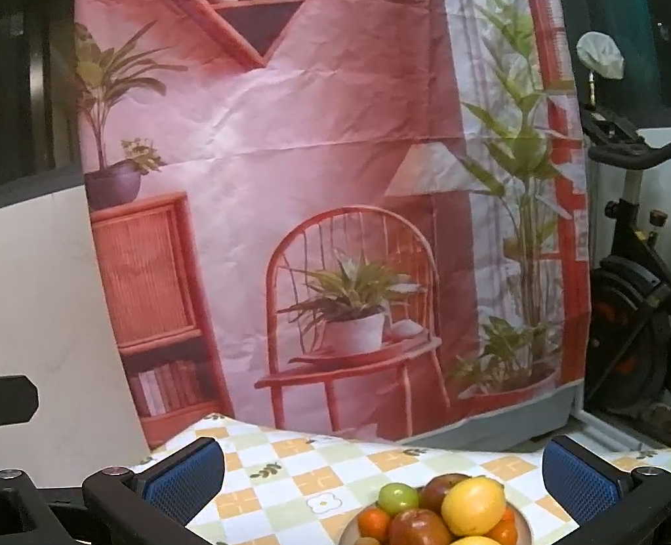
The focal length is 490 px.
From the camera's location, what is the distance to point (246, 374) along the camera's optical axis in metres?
1.04

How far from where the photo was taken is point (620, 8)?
4.921 ft

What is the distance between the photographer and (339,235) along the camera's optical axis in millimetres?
1069

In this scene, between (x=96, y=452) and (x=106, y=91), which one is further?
(x=96, y=452)

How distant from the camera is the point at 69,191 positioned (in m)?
1.16

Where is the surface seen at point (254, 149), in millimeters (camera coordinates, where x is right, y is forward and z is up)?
(-171, 990, 257)

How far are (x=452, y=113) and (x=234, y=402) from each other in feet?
2.73

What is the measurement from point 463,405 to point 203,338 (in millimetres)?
689

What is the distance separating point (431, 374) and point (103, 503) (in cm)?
116.5

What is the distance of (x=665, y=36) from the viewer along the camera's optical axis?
4.314 ft

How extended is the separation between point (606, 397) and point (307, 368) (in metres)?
0.98

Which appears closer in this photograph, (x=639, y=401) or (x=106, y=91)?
(x=106, y=91)

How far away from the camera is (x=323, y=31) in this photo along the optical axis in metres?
0.99

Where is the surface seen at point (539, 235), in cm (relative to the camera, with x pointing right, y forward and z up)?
(53.8, 122.1, 10.6)

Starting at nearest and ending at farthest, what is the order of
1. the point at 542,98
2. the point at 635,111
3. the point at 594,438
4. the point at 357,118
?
the point at 357,118 < the point at 542,98 < the point at 594,438 < the point at 635,111

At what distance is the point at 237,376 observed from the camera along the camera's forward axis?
3.410ft

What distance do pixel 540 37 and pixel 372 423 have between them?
1119 millimetres

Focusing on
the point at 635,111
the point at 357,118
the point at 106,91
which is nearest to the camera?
the point at 106,91

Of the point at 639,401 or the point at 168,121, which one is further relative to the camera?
the point at 639,401

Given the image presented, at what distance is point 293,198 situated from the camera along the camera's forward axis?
102.6 cm

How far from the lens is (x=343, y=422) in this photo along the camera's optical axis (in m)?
1.13

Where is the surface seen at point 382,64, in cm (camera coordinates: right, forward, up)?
(9.6, 103.9, 47.4)

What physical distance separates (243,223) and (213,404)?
0.39 m
